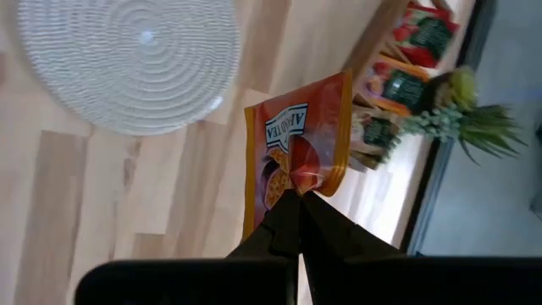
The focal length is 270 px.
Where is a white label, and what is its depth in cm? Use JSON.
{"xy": [284, 125], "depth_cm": 11.6}
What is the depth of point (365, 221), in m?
0.461
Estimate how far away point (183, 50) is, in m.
0.289
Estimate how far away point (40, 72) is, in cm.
24.7
